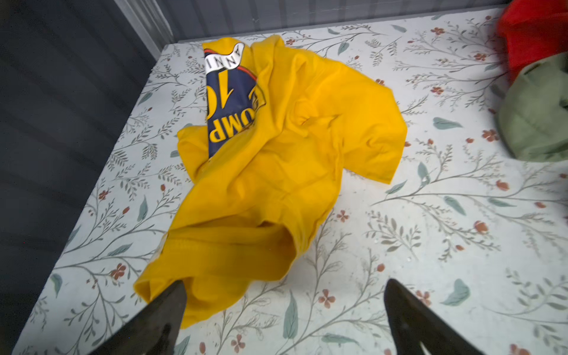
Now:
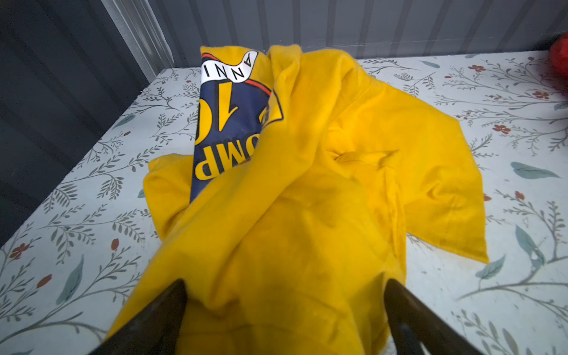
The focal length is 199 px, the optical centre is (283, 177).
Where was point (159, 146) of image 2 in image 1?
[177, 118]
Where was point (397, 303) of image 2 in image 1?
on the gripper
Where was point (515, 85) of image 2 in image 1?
[463, 47]
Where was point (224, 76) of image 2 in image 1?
[221, 66]
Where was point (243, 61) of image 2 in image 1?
[234, 51]
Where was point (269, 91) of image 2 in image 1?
[254, 77]
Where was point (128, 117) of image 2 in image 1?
[147, 94]
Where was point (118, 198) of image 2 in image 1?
[156, 158]
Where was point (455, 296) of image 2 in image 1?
[370, 204]
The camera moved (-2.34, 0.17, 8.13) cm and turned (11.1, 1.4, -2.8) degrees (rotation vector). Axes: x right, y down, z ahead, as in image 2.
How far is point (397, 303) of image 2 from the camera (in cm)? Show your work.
Match in image 1: it moves with the camera, so can't triangulate
Depth ≈ 8.2 cm
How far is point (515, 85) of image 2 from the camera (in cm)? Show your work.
Match in image 1: (463, 47)
Lens distortion: small, but non-square pixels can throw off triangulation
Depth ≈ 24.9 cm
